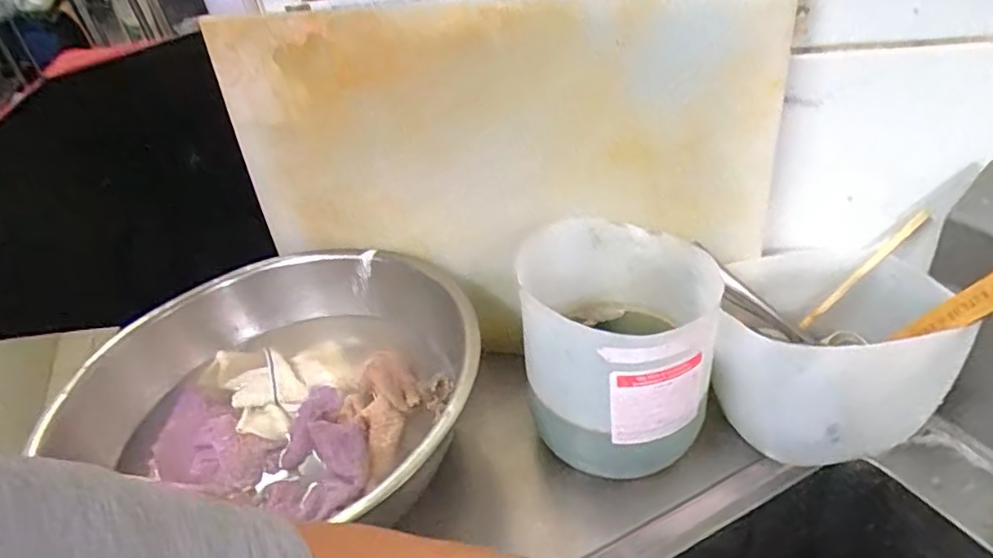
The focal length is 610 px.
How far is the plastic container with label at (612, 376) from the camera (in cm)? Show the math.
Endpoints: (619, 222), (619, 479)
Actual span ≈ 21.7 cm
Span in the image = 479 - 222 = 257 px
Distance from the camera = focal length × actual span / span in the image = 610 × 21.7 / 257 = 51.5 cm
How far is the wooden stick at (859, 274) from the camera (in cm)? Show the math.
Endpoints: (797, 327), (927, 211)
Actual span ≈ 14.8 cm
Span in the image = √((927 - 797)² + (327 - 211)²) = 174 px
Distance from the camera = focal length × actual span / span in the image = 610 × 14.8 / 174 = 51.9 cm
